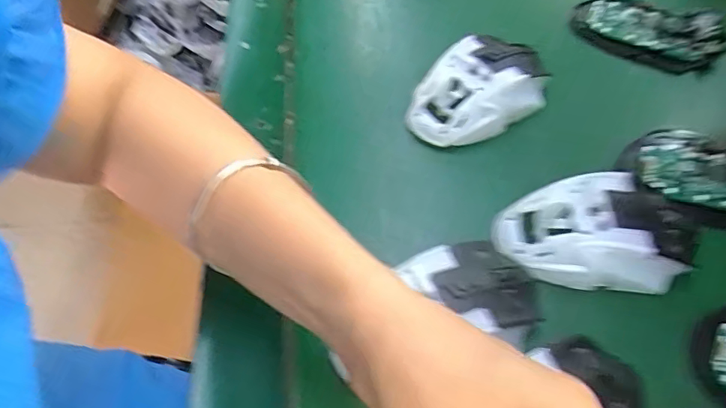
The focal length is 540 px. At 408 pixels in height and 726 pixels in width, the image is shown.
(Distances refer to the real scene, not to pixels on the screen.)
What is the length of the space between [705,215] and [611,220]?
88 mm

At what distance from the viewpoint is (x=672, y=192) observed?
1.161ft

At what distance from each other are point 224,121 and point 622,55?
32.7cm

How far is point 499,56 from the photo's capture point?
1.251 ft

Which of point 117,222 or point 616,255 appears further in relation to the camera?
point 117,222

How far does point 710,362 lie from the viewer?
296 mm

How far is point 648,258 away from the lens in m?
0.305

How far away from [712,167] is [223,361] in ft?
1.098

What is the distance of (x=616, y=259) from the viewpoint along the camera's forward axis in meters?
0.302

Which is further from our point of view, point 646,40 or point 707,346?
point 646,40

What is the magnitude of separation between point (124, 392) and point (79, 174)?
0.626 feet

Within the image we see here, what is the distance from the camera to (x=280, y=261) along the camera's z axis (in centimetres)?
23.2

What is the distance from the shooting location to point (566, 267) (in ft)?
1.024

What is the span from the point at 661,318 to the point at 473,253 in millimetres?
112

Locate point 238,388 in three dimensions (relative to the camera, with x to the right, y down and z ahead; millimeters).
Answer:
(-67, 99, 293)

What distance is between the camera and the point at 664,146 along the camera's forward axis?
376 mm

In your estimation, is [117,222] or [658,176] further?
[117,222]

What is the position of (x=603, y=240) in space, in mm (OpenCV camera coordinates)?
(134, 20, 303)

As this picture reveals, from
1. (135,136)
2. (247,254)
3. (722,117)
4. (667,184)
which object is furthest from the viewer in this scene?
(722,117)

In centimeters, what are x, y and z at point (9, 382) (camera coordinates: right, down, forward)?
(-12.8, 6.5, 19.7)

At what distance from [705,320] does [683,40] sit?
0.242 m

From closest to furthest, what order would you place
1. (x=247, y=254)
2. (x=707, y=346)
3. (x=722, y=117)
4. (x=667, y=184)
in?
(x=247, y=254) < (x=707, y=346) < (x=667, y=184) < (x=722, y=117)

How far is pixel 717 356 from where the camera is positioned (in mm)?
295
